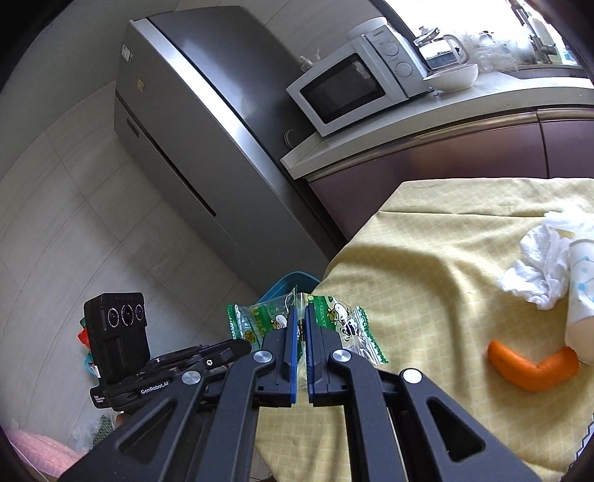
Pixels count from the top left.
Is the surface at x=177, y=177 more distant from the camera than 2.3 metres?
no
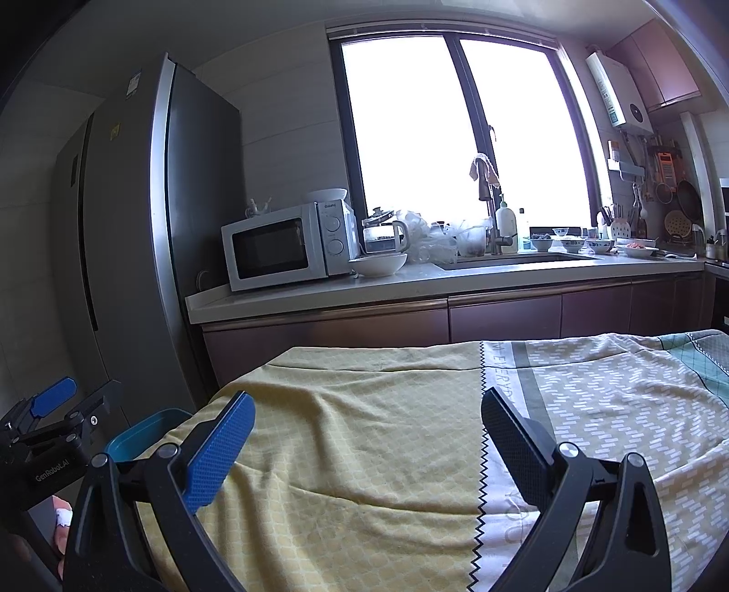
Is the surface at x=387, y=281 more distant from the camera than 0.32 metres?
yes
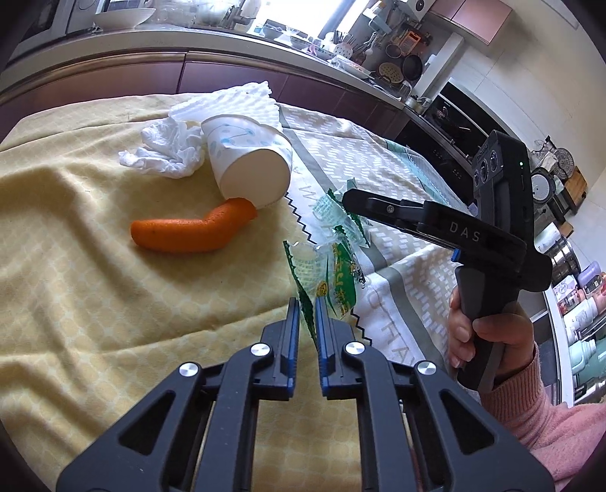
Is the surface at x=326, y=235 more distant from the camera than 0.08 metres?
yes
